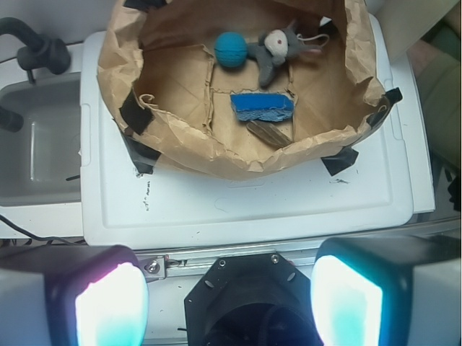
How wide is the blue sponge at (267, 107) where the fingers would close on it? Report lengths in millimeters. Answer in a sentence.
Answer: My estimate is 30 mm.
how long is the blue sponge at (267, 107)
Report lengths in millimeters. Tell me briefly.
Answer: around 71 mm
